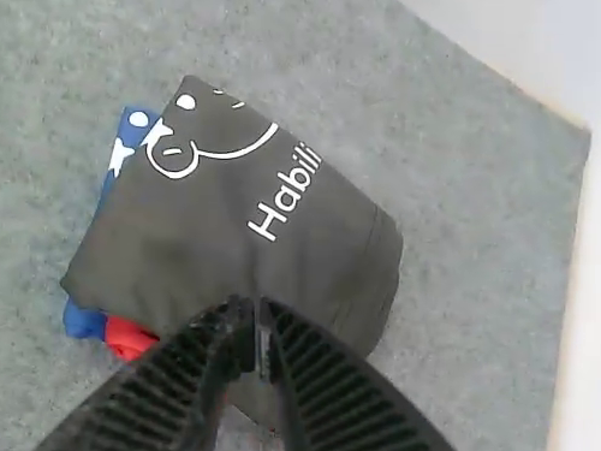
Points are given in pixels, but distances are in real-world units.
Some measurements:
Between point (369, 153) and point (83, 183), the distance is 21.5 centimeters.
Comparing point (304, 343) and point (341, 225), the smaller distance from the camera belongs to point (304, 343).
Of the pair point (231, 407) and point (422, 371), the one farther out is point (422, 371).
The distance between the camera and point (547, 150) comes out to 53.3 centimeters.
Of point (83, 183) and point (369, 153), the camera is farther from point (369, 153).
